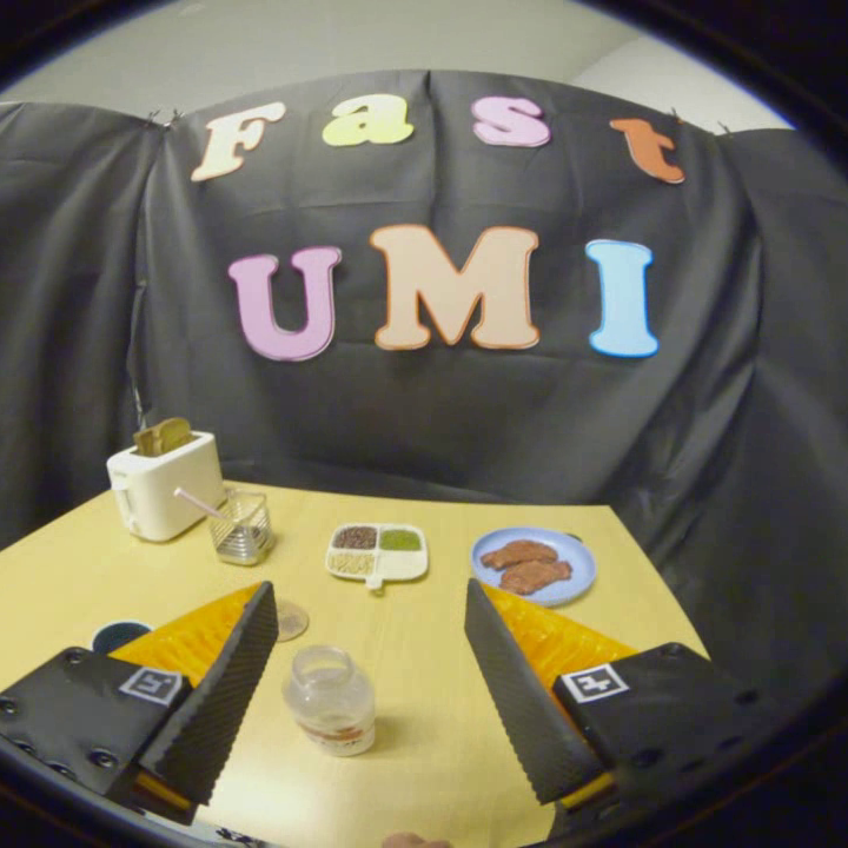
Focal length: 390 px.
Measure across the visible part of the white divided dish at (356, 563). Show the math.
Real span ≈ 14.8 cm
Edges: (327, 553), (428, 560)
Span in pixels = sqrt((428 - 327)^2 + (560 - 553)^2) = 101 px
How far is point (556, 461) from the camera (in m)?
0.78
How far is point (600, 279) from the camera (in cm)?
63.8
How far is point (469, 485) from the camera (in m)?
0.86
